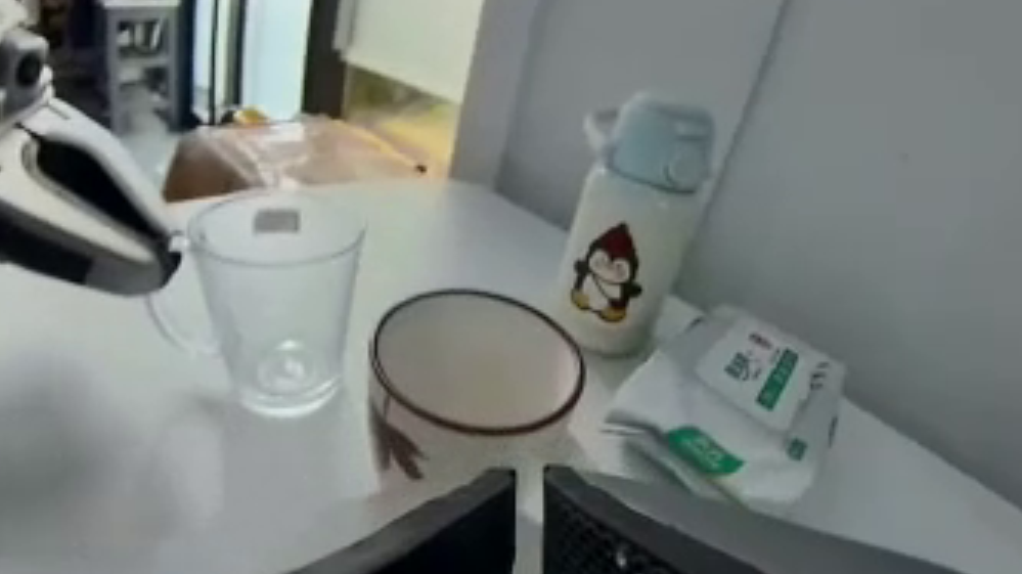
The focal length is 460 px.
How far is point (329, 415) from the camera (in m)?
0.237
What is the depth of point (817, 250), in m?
0.429
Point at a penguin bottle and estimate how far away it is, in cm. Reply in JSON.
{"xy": [633, 234], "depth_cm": 29.0}
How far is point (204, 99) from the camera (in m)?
2.254
